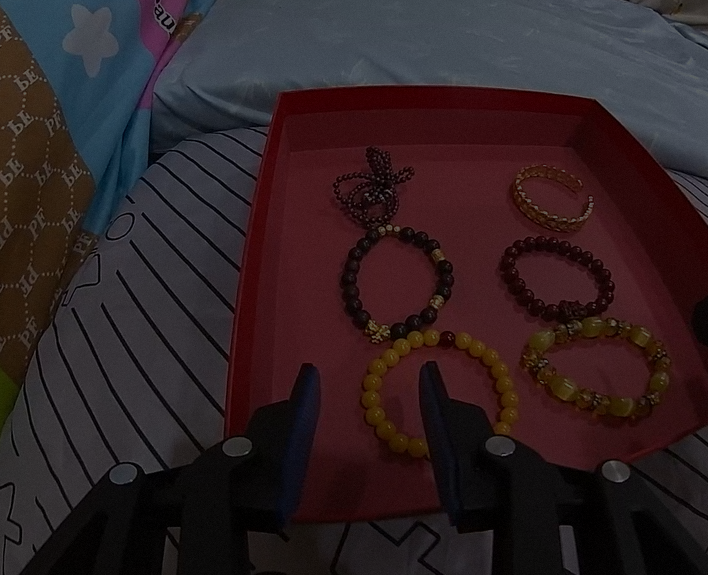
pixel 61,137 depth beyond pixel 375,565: 7cm
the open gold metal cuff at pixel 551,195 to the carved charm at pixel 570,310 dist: 10cm
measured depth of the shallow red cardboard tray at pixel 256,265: 16cm
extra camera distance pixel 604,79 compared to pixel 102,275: 9cm
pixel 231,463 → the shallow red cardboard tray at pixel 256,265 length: 10cm
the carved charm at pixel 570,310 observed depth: 17cm
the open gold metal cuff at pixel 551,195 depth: 23cm
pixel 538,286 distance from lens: 19cm
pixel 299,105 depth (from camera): 24cm
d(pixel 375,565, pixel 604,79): 44cm
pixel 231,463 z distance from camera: 7cm
